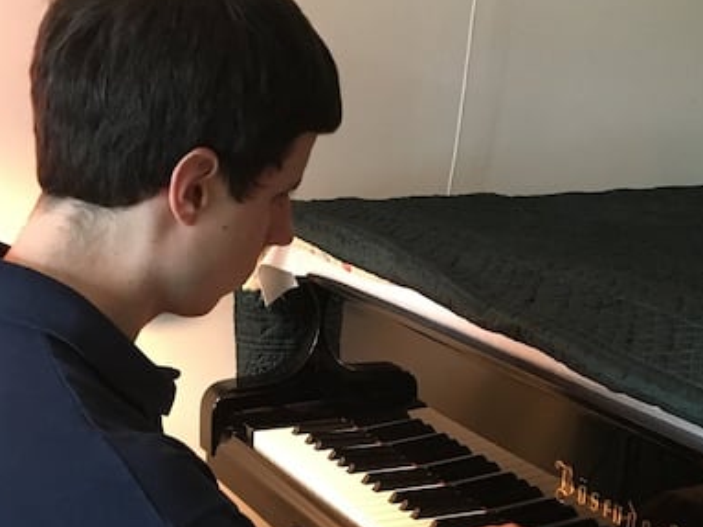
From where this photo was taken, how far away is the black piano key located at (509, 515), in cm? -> 199.7
